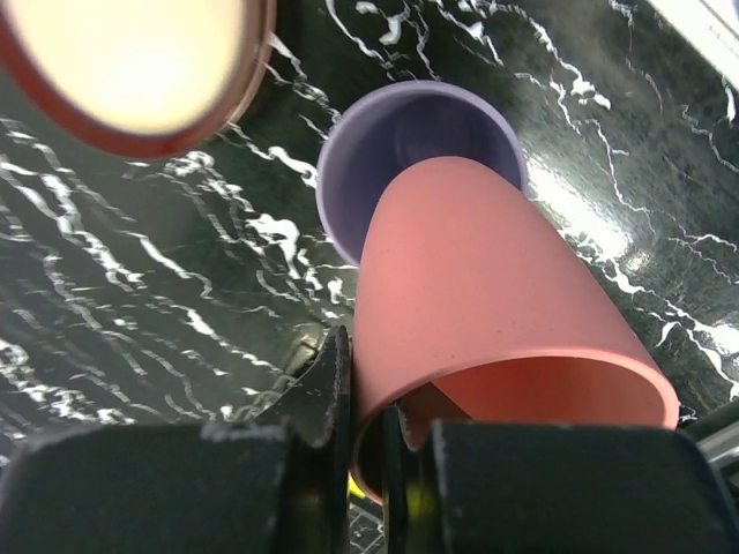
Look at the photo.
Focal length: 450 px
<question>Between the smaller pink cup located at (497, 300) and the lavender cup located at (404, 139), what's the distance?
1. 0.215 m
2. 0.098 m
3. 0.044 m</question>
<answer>1. 0.215 m</answer>
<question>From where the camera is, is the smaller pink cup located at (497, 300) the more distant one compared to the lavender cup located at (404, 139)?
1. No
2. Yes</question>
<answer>1. No</answer>
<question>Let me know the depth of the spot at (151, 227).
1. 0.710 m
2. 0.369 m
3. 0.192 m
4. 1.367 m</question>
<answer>2. 0.369 m</answer>
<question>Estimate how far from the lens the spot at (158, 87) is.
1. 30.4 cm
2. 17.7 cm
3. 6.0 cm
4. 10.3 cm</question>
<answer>1. 30.4 cm</answer>
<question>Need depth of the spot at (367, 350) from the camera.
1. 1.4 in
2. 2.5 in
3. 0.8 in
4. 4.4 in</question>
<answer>4. 4.4 in</answer>
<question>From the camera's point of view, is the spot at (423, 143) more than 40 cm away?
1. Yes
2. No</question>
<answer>2. No</answer>
